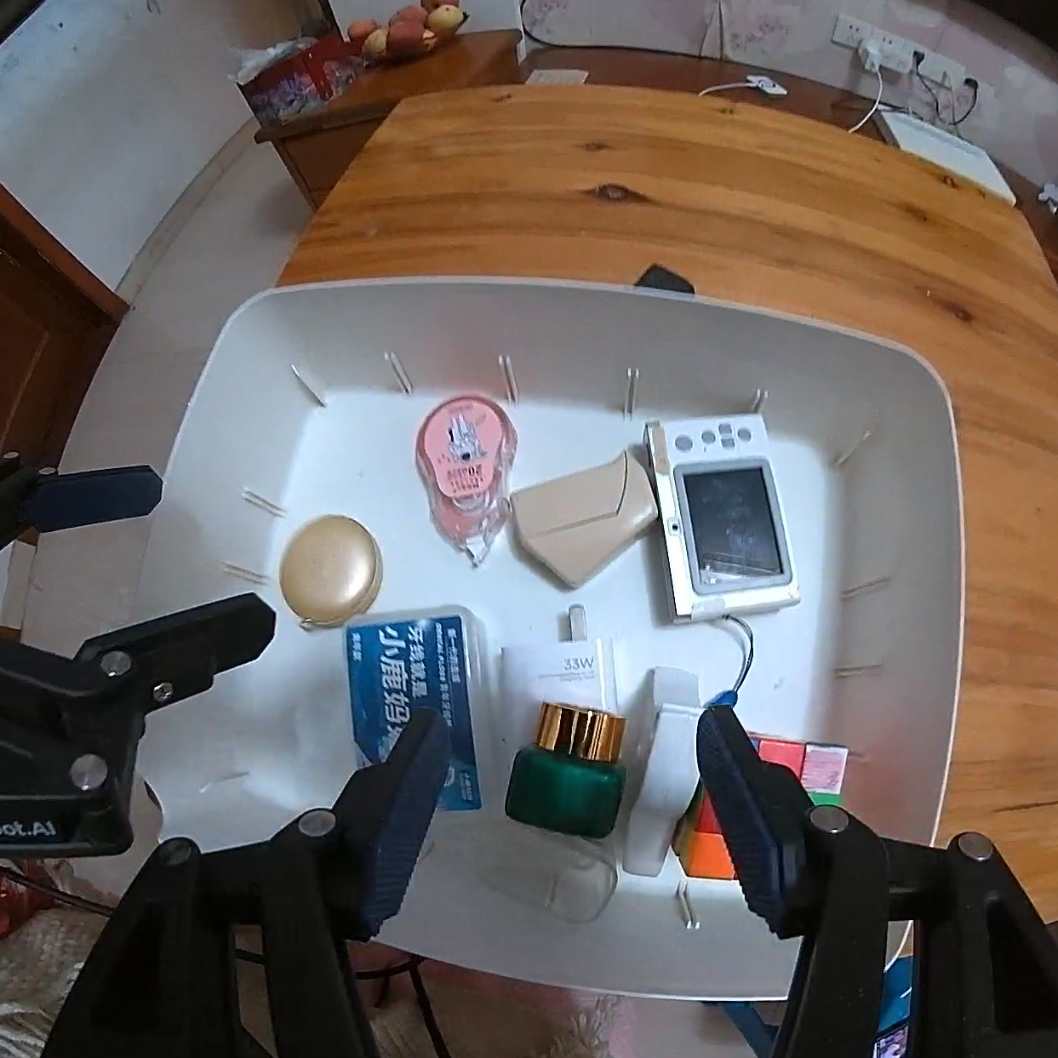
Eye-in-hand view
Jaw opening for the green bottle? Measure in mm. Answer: 36
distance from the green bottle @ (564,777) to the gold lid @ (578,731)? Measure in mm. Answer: 17
